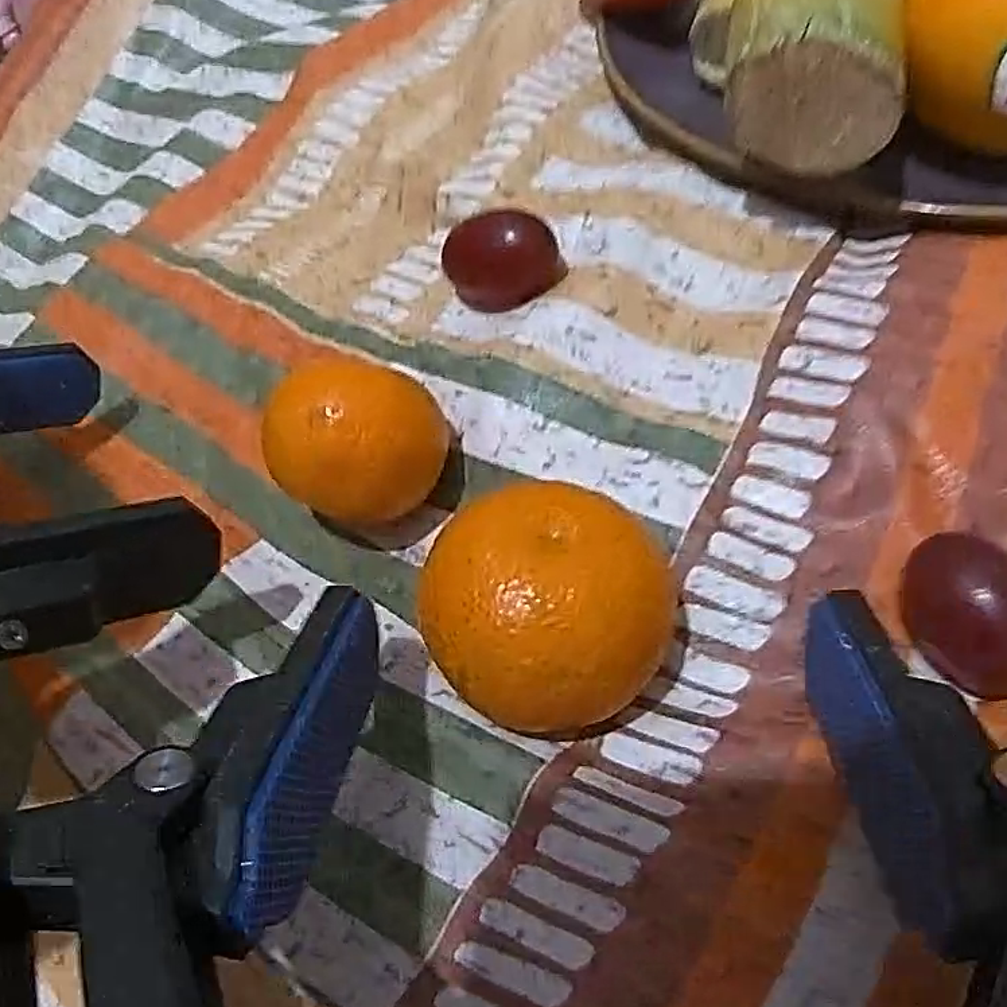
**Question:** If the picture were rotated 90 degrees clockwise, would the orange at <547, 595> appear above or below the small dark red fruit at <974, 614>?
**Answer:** Above.

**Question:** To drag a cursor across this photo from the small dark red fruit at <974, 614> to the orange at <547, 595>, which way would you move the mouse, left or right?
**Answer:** Left.

